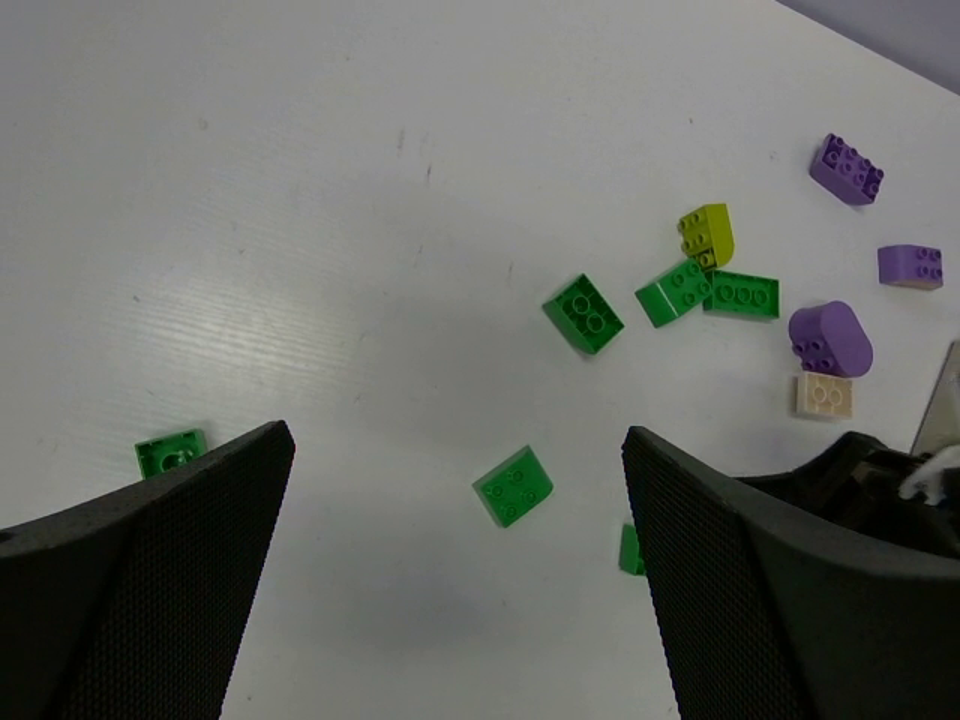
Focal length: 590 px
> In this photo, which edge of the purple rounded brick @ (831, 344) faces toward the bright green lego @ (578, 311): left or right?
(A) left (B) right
A
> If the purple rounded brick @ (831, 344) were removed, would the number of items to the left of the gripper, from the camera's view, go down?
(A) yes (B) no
B
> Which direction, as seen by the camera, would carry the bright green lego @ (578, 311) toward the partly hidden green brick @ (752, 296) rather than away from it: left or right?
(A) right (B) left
A
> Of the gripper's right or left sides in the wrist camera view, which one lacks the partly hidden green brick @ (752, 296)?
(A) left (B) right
A
